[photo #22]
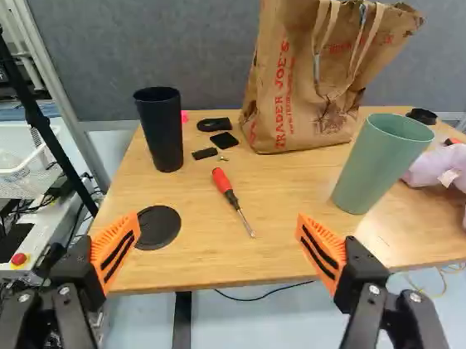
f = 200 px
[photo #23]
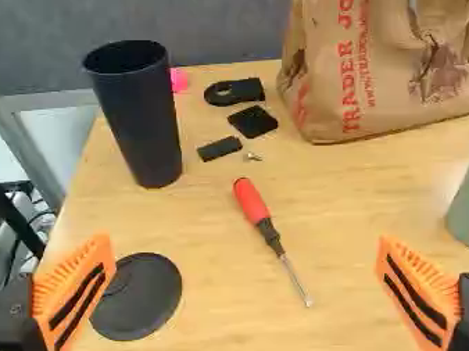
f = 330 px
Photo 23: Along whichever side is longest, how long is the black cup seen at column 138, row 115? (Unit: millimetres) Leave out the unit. 181
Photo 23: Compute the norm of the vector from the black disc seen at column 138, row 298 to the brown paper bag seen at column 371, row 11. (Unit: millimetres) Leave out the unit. 439
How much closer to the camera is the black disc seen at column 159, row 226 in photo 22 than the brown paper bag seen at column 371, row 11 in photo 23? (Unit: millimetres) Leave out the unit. 77
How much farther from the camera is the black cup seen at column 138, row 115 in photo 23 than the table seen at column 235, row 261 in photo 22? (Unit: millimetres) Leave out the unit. 59
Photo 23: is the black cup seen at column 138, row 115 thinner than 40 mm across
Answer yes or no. No
